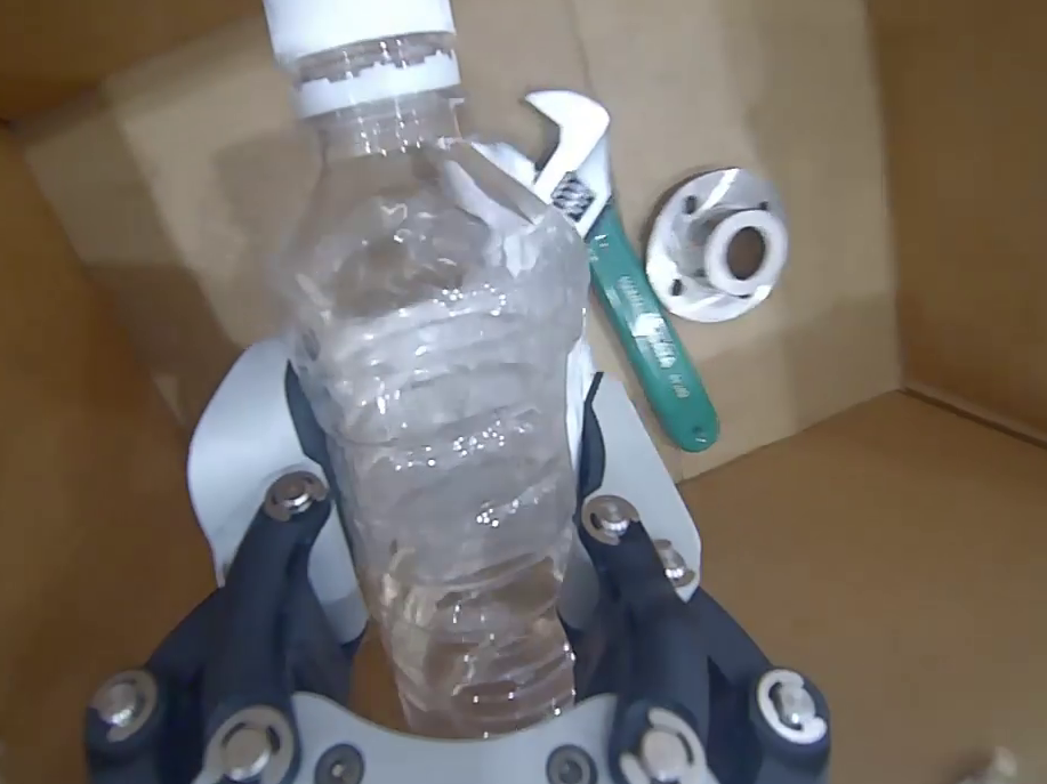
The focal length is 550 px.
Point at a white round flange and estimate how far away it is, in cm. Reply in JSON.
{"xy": [718, 245], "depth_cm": 19.3}
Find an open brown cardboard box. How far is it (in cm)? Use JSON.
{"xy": [1008, 119], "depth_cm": 15.8}
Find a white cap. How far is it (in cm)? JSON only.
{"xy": [362, 5], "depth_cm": 8.0}
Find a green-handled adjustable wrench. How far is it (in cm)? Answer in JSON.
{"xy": [641, 317], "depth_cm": 20.7}
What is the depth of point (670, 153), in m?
0.19
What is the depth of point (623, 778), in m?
0.06
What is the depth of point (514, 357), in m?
0.10
